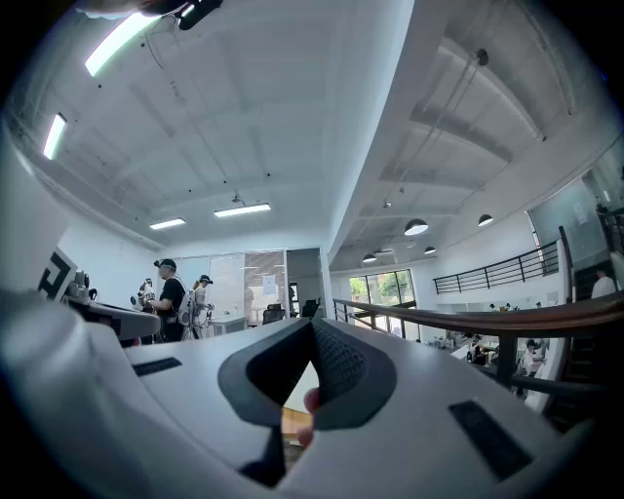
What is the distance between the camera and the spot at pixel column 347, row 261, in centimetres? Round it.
The camera sees the spot at pixel column 347, row 261 at a depth of 638 cm.

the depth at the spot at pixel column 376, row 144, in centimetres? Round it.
The range from the camera to the spot at pixel column 376, row 144 is 92 cm.

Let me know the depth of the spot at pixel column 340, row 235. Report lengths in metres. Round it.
In camera coordinates, the spot at pixel column 340, row 235 has a depth of 2.55 m.

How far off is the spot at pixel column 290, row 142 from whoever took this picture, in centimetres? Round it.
Looking through the camera, the spot at pixel column 290, row 142 is about 238 cm away.

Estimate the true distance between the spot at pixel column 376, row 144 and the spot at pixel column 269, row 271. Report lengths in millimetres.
The estimated distance from the spot at pixel column 269, row 271 to the spot at pixel column 376, row 144 is 3353 mm.

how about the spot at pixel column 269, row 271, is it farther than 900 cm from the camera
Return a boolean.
False

